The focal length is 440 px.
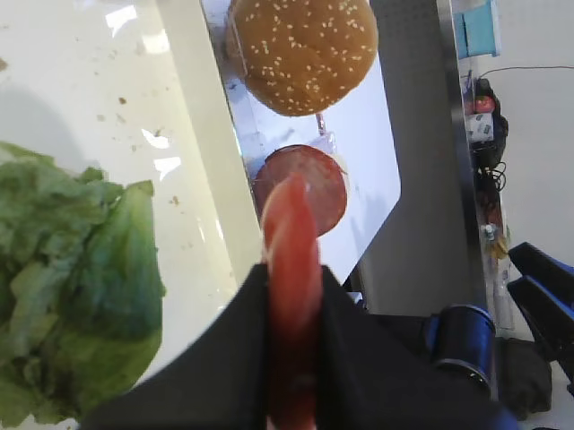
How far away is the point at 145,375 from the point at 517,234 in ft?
5.396

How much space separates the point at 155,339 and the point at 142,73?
5.54 inches

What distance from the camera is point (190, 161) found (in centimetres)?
26.7

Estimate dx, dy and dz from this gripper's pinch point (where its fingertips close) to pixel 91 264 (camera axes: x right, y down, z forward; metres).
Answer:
(-0.071, -0.003, 0.037)

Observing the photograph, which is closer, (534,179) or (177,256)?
(177,256)

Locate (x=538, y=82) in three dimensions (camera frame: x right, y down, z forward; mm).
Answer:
(822, -365, 1456)

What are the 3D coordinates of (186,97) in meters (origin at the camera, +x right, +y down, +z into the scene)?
(-0.061, -0.058, 0.266)

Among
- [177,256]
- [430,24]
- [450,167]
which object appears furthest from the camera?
[450,167]

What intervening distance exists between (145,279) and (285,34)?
0.158m

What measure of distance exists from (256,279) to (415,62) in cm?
130.6

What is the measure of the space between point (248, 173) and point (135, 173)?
2.93 inches

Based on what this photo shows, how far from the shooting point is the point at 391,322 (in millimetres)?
512

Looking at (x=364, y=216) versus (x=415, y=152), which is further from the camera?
(x=415, y=152)

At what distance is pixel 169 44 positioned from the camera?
259 mm

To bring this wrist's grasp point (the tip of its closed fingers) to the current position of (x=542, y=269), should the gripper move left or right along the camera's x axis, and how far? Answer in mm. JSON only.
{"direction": "right", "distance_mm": 225}

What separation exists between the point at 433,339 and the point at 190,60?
0.381 m

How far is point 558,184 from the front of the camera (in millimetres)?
1495

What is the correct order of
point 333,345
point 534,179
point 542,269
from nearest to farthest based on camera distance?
point 333,345
point 542,269
point 534,179

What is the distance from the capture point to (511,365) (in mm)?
1631

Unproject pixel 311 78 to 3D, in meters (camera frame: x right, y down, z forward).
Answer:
(0.014, -0.069, 0.263)

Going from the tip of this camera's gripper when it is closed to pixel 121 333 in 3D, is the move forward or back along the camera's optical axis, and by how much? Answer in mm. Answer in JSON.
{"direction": "forward", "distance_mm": 42}

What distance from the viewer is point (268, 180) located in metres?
0.294

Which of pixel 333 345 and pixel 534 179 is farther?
pixel 534 179

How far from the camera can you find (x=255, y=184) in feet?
0.969

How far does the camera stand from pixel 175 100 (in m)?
0.260

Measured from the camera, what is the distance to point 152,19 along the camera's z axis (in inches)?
9.85

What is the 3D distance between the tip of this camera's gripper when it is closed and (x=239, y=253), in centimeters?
17.2
